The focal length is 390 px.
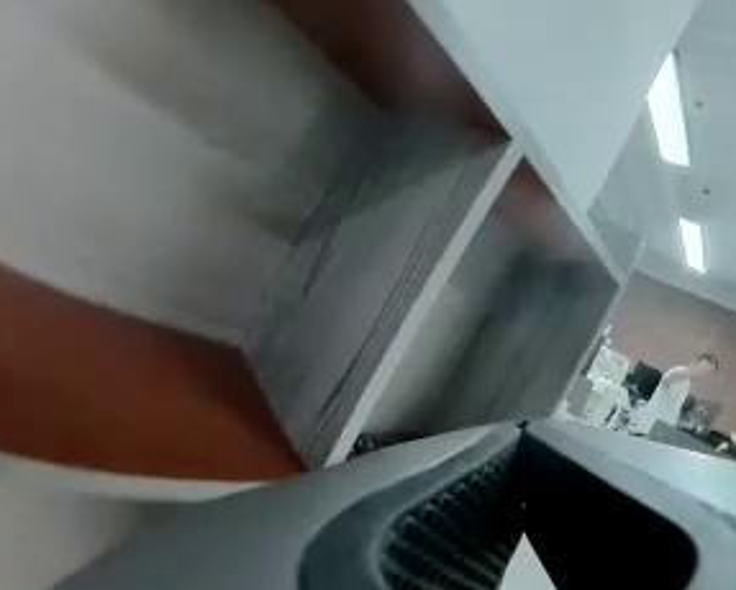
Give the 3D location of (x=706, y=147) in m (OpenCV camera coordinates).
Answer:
(2.263, -1.002, 1.837)

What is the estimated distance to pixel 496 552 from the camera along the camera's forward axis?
0.306 feet

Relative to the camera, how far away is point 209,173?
24.2cm

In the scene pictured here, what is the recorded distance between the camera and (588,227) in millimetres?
253

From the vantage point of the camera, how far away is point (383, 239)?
0.725 feet

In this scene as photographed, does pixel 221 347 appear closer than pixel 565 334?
Yes

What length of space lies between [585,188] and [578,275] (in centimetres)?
16.4

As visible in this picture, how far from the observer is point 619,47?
1.175 feet

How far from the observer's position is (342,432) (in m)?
0.202

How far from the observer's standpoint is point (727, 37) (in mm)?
1077

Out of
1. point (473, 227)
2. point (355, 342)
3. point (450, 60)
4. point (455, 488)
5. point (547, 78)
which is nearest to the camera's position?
point (455, 488)

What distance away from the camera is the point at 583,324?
35.7cm

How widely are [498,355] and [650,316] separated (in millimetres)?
4531

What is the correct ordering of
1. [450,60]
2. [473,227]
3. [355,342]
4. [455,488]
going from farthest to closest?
[355,342]
[473,227]
[450,60]
[455,488]

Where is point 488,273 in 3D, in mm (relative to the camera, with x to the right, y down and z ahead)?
(132, -23, 418)

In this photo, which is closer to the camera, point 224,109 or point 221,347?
point 224,109

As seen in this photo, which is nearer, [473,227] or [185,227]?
[473,227]

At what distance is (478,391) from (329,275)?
0.268 meters

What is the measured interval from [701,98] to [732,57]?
416mm

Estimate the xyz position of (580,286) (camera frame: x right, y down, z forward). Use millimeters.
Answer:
(223, -5, 369)

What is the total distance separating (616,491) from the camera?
2.64 inches

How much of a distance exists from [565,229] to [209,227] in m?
0.257

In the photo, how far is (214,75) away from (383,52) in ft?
0.347
